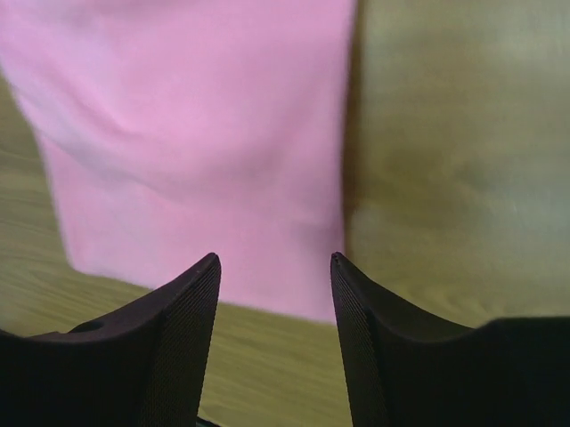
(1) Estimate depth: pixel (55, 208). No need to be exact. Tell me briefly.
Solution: The image puts pixel (55, 208) at a depth of 12 inches.
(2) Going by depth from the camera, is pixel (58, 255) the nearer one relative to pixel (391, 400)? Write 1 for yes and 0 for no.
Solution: 0
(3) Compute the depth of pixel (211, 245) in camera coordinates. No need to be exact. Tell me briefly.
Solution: Looking through the camera, pixel (211, 245) is about 9 inches away.
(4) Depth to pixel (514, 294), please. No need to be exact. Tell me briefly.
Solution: Pixel (514, 294) appears at a camera distance of 7 inches.
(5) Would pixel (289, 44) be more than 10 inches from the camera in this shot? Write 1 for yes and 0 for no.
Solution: 0
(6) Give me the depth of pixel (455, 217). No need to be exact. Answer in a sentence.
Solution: The estimated depth of pixel (455, 217) from the camera is 7 inches.
